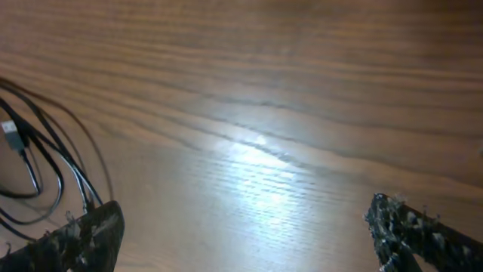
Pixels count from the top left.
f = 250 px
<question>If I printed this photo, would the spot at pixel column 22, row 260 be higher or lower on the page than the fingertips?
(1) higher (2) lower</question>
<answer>(2)</answer>
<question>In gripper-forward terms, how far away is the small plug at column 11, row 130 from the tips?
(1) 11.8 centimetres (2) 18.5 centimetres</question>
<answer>(2)</answer>
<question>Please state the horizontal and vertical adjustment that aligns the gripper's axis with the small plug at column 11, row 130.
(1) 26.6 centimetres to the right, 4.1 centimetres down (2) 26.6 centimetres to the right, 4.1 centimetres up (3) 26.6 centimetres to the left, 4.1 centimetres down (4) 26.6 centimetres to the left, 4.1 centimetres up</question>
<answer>(3)</answer>
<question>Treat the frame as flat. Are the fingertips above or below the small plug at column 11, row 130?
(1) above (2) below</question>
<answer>(2)</answer>
